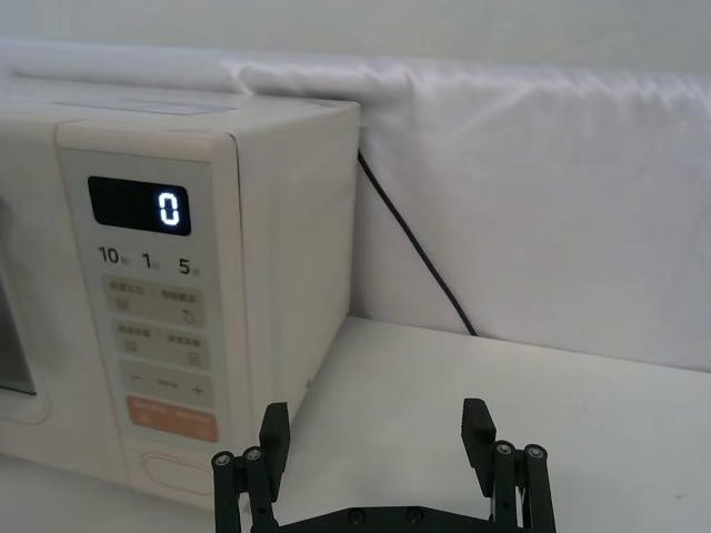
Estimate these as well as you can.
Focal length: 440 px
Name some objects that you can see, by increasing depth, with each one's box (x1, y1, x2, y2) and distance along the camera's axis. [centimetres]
1. white microwave oven: [0, 80, 359, 507], 21.3 cm
2. white satin cloth: [0, 42, 711, 370], 43.9 cm

